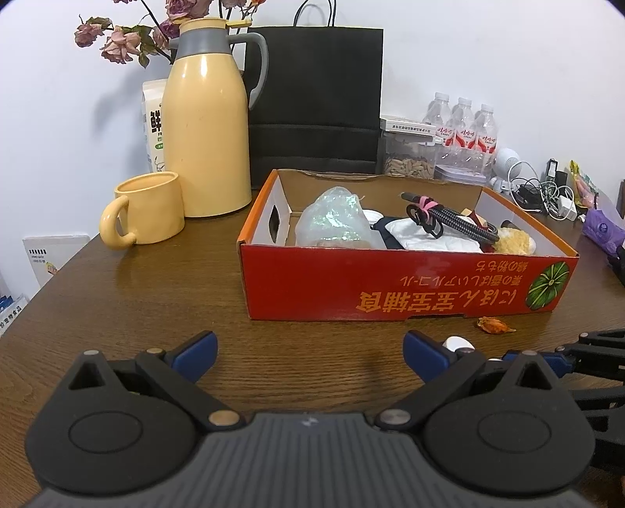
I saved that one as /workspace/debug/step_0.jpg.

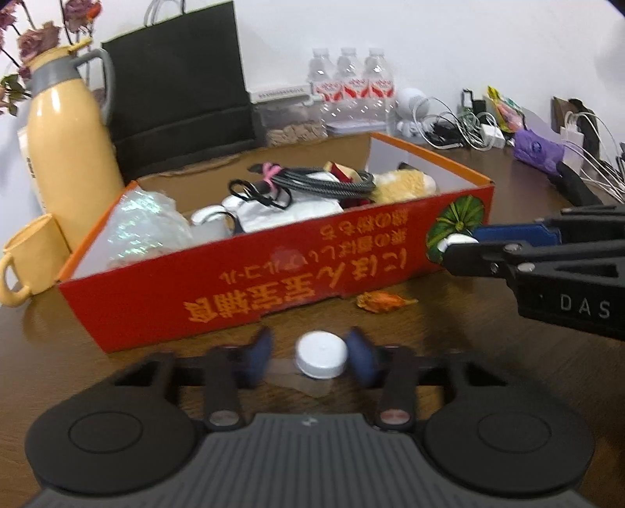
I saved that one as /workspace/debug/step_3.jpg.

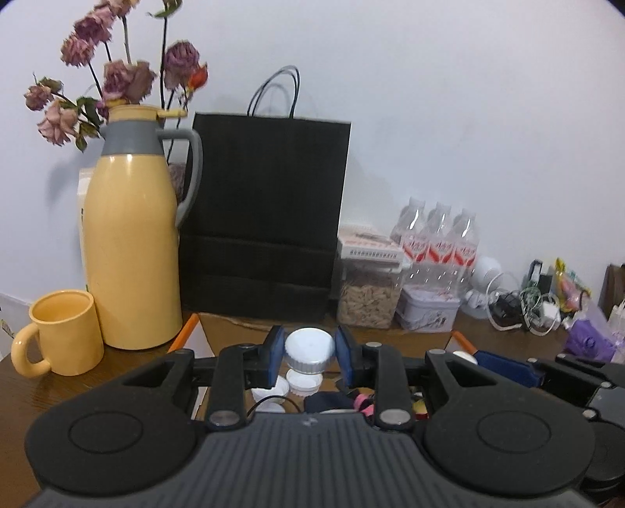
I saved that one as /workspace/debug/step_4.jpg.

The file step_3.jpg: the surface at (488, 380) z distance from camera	7.3 cm
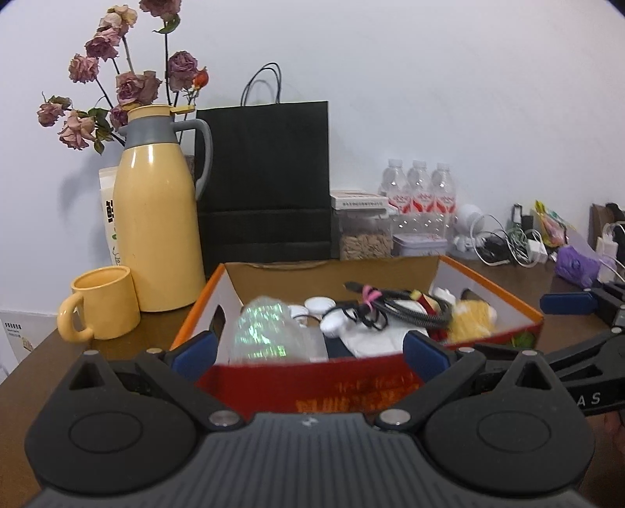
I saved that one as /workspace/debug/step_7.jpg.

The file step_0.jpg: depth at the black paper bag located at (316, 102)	47.6 cm
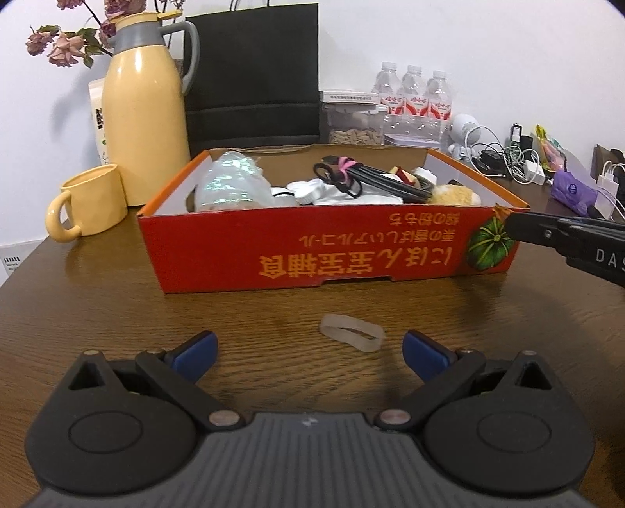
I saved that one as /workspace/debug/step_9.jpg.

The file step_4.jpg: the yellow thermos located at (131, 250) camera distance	30.0 cm
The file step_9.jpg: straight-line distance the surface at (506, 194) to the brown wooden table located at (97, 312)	39.6 cm
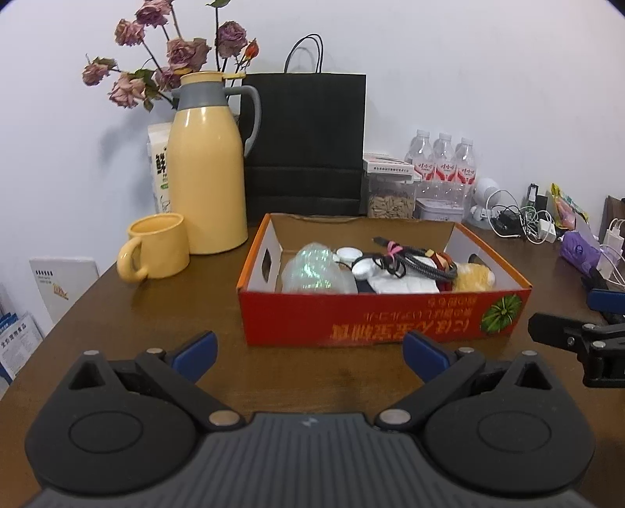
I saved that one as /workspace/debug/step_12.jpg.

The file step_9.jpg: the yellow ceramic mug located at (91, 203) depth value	30.1 cm
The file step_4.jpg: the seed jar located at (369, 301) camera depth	47.0 cm
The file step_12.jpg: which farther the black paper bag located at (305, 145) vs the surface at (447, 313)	the black paper bag located at (305, 145)
